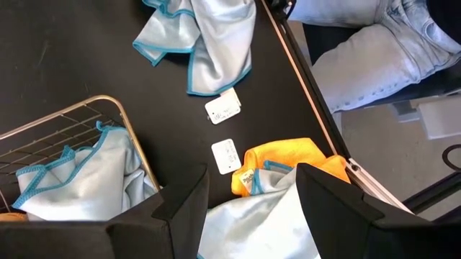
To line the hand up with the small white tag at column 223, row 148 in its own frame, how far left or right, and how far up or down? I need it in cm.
The gripper should go 2.5 cm left and 9.6 cm down.

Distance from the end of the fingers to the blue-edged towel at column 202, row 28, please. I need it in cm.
It's 31.6 cm.

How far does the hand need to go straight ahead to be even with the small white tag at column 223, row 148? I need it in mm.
Approx. 243 mm.

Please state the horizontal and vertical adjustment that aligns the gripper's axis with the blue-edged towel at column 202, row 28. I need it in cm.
It's 5.8 cm left and 8.3 cm up.

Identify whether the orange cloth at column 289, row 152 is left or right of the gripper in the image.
Looks like right.

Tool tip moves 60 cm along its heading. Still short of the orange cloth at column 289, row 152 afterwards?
no

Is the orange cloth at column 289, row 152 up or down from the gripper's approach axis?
To aim directly at the orange cloth at column 289, row 152, the end effector must shift, in its own frame, down.

